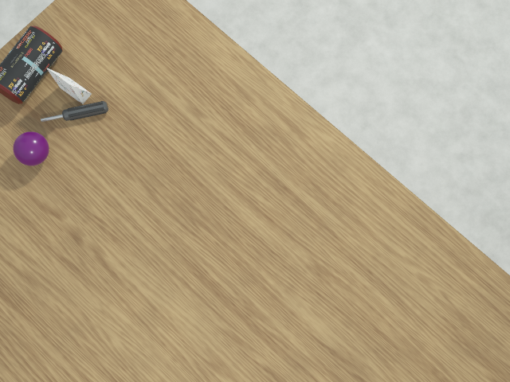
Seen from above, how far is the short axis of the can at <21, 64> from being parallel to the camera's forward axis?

58°

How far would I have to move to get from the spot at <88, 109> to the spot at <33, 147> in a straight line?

11.5 cm

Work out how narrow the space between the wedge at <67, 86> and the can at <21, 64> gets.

2.5 cm

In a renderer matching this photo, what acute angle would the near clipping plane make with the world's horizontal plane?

14°

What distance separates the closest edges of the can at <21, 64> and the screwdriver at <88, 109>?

4.0 cm

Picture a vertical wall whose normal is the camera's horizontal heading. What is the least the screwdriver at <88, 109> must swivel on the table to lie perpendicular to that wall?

76°

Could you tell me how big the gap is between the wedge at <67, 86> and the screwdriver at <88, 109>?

0.7 cm

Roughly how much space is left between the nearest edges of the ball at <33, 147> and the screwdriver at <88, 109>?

2.9 cm

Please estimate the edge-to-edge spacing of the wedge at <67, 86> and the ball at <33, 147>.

8.7 cm

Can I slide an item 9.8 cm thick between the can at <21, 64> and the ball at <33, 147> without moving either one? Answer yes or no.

no

